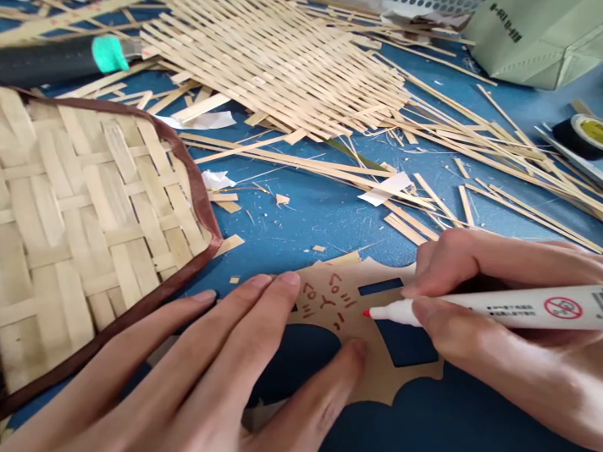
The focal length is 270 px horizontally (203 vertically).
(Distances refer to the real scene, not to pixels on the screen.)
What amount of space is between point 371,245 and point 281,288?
0.072m

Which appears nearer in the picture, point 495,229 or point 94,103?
point 94,103

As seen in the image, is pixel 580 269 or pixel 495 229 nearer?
pixel 580 269

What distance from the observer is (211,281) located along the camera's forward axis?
0.484 feet

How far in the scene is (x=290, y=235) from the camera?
167mm

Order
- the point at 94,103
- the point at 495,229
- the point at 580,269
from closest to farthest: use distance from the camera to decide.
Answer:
the point at 580,269 → the point at 94,103 → the point at 495,229

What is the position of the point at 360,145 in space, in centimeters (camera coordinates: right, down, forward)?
(4.8, -8.7, 21.2)

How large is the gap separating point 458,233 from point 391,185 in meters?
0.095

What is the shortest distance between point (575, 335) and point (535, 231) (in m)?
0.155

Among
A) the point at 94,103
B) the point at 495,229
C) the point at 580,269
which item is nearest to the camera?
the point at 580,269

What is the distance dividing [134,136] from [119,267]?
0.097 meters

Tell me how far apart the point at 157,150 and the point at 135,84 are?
0.098m

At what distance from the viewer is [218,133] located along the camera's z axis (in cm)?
18.5

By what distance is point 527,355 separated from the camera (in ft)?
0.296

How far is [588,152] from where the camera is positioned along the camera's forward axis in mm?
278

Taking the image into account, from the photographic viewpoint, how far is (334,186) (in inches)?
7.46

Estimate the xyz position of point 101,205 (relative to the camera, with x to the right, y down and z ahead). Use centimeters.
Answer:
(-10.5, -1.5, 13.9)

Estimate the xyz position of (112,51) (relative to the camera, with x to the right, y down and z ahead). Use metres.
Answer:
(-0.130, -0.159, 0.170)

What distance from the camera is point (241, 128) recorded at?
0.192 m

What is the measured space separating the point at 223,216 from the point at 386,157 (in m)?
0.143

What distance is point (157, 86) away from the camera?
19.1 cm

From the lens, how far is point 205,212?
0.146 meters

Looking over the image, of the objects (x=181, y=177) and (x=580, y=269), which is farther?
(x=181, y=177)
